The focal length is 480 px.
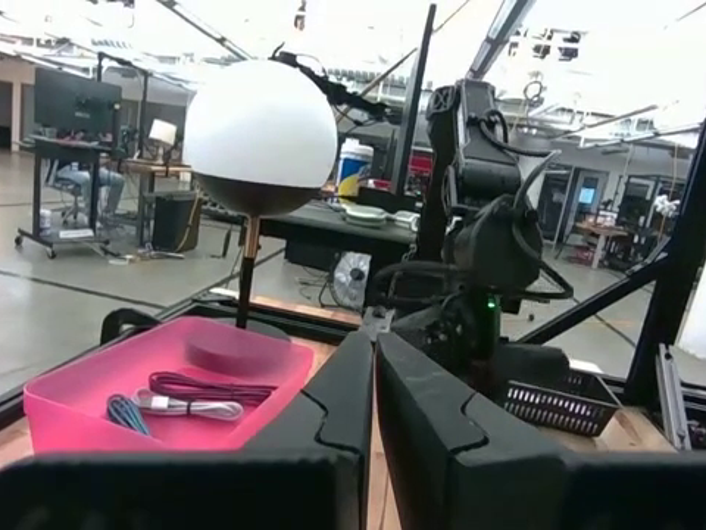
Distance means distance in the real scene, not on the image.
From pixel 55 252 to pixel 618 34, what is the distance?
5.374 m

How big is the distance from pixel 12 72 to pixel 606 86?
20.262ft

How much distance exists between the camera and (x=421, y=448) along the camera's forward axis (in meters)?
0.070

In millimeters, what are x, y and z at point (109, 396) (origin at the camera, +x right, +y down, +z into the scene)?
(-272, 147, 514)

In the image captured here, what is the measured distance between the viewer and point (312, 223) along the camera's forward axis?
1.244m

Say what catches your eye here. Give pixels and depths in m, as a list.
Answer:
- pink bin [163,390]: 0.542 m

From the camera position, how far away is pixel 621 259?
15.490 ft

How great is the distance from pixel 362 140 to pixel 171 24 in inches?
159.19

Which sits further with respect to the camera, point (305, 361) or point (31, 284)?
point (31, 284)

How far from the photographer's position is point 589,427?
25.65 inches

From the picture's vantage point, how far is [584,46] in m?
4.545

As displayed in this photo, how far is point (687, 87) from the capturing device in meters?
4.462

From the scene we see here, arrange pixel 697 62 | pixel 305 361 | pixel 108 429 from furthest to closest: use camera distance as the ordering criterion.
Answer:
pixel 697 62, pixel 305 361, pixel 108 429

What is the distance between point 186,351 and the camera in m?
0.650

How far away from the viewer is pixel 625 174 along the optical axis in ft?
15.560

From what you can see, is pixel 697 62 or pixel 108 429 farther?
pixel 697 62

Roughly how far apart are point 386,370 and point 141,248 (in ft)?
15.572

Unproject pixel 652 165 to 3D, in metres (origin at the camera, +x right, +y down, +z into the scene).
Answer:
(2.914, -0.969, 4.759)
